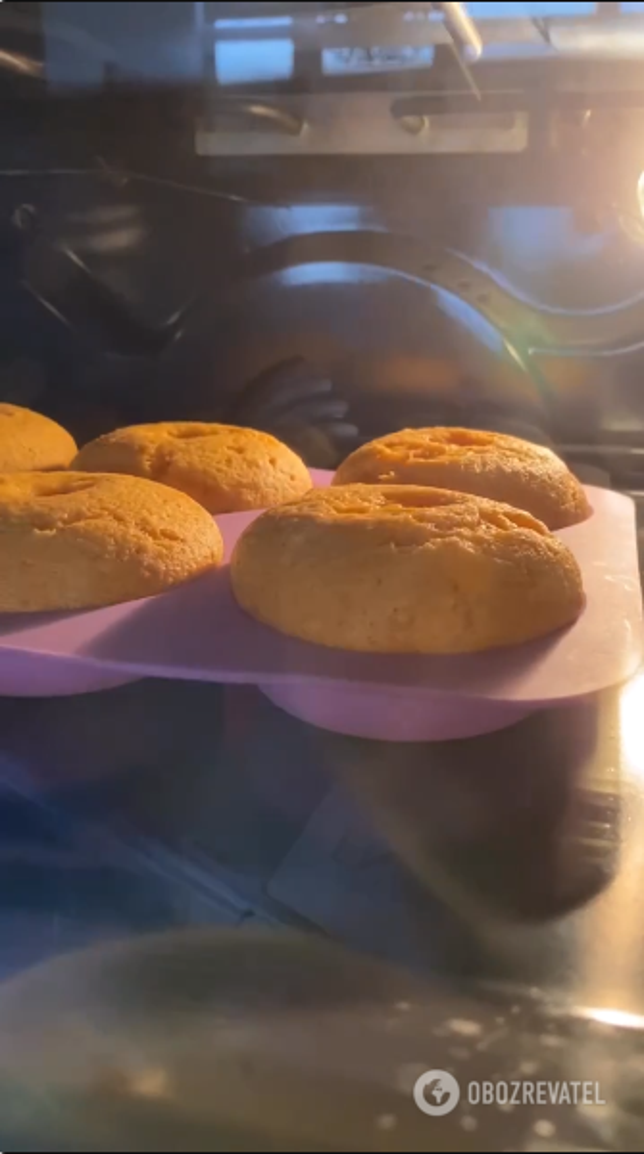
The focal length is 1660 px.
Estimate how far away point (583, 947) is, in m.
0.313
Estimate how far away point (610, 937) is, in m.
0.316
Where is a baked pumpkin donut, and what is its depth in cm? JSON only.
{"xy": [404, 570], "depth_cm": 37.2}
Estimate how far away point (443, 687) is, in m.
0.352
